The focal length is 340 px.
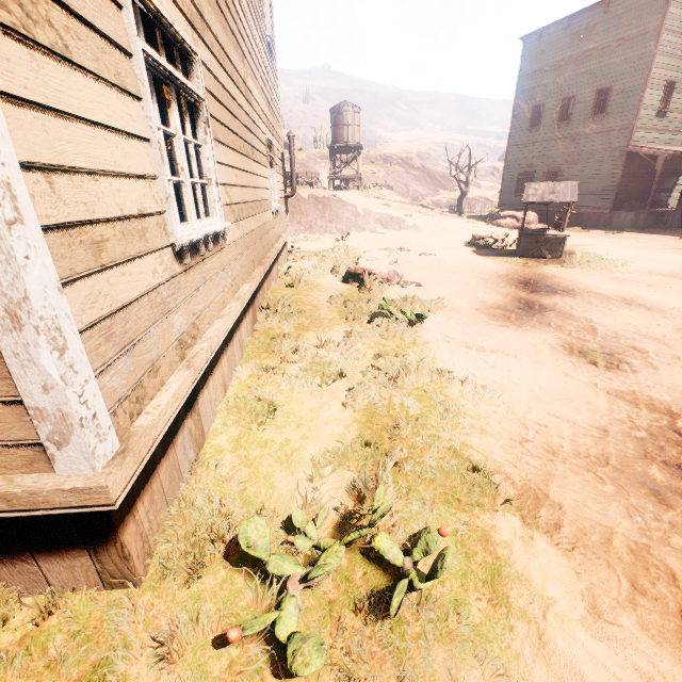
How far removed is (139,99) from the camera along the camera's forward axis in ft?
6.76

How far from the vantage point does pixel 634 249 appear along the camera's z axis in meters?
12.3

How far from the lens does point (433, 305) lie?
6656mm

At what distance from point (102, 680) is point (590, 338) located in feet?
21.4

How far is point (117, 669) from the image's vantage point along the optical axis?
1.67 metres

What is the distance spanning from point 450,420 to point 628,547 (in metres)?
1.50

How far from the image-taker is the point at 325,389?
4070 millimetres

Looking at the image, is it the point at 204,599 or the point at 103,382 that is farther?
the point at 204,599

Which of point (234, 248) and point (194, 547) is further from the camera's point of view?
point (234, 248)

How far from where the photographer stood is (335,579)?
2.08 metres

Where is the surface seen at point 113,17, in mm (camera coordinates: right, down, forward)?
(-1222, -1737, 1831)

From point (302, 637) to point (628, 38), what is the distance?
89.0 ft

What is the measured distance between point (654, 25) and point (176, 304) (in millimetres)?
25802

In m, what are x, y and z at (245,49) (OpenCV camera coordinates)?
(-1.56, -4.76, 5.57)

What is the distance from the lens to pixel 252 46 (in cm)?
620

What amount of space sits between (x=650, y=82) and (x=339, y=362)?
23790 millimetres

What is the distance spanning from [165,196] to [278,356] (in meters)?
2.91

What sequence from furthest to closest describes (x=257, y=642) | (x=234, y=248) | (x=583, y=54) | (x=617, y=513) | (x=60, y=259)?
1. (x=583, y=54)
2. (x=234, y=248)
3. (x=617, y=513)
4. (x=257, y=642)
5. (x=60, y=259)

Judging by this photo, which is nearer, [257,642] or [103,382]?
[103,382]

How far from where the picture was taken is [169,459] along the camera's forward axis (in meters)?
2.51

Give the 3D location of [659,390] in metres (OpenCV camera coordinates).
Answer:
(3.67, 0.57, 3.94)

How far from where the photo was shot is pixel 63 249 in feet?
4.59

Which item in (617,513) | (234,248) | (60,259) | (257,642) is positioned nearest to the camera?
(60,259)
